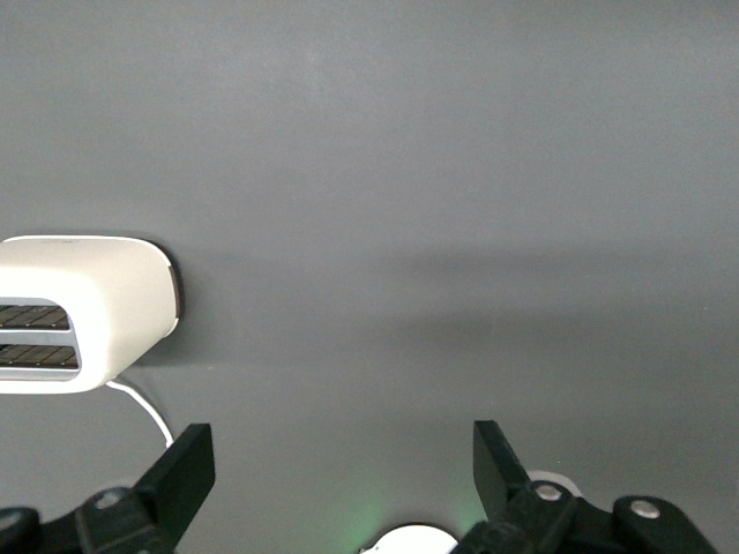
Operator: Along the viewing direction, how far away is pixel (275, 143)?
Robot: 20.3 inches
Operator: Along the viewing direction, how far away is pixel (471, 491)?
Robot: 25.7 inches
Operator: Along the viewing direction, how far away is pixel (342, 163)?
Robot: 20.5 inches
